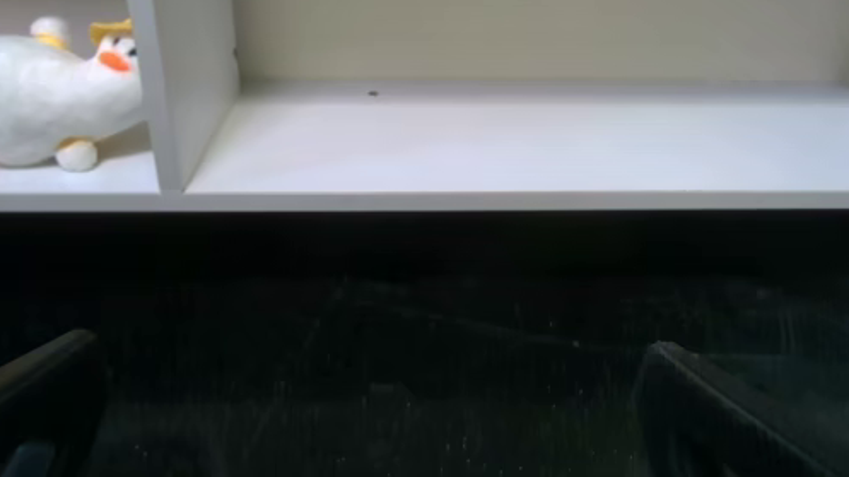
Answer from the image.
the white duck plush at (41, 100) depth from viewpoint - 31.3 cm
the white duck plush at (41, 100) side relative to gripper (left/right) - left
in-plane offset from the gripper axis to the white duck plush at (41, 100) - 19.0 cm to the left; 3.8 cm down
